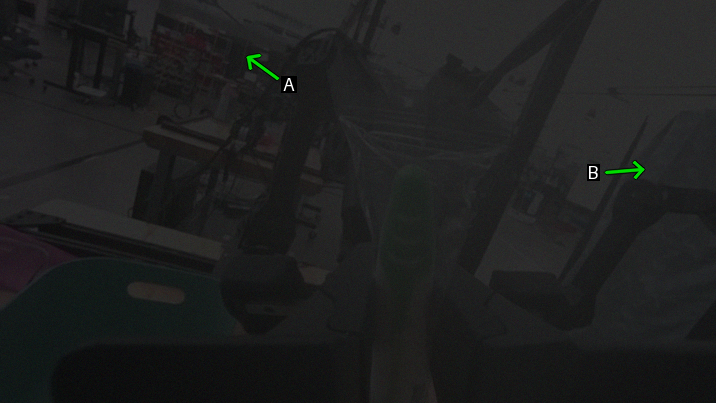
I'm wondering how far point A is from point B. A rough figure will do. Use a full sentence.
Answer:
The Euclidean distance from point B to point A measures 4.5 meters.
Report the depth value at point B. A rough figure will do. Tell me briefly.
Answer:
The depth at point B is 2.1 meters.
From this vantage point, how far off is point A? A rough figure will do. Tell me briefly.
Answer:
The depth of point A is 4.8 meters.
